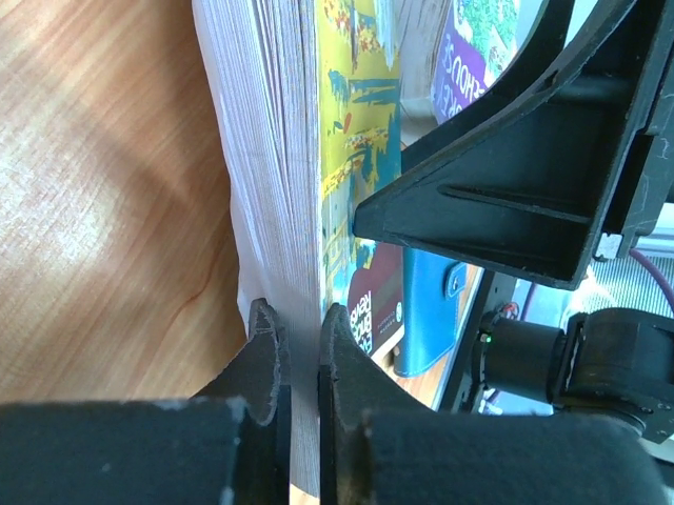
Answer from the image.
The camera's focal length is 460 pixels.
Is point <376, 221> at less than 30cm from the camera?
Yes.

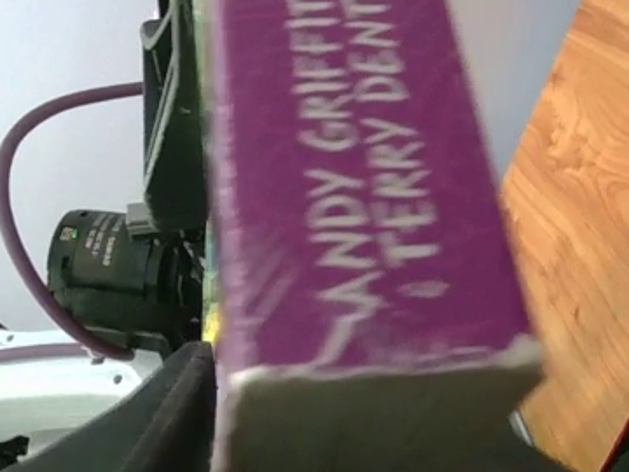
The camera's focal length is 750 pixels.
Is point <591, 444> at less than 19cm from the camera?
No.

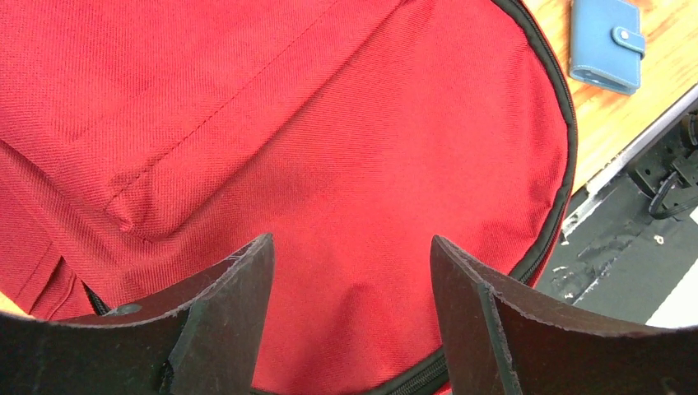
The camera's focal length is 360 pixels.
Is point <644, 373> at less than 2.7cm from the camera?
No.

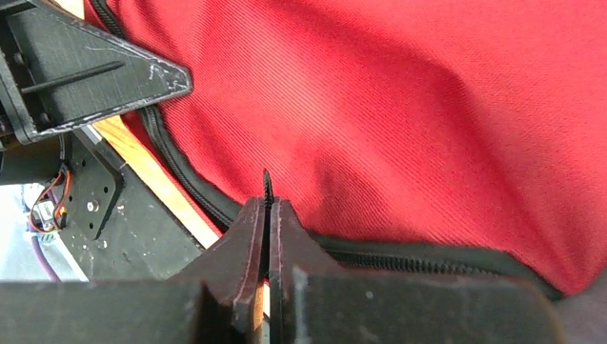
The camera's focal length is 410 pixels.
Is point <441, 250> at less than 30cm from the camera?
Yes.

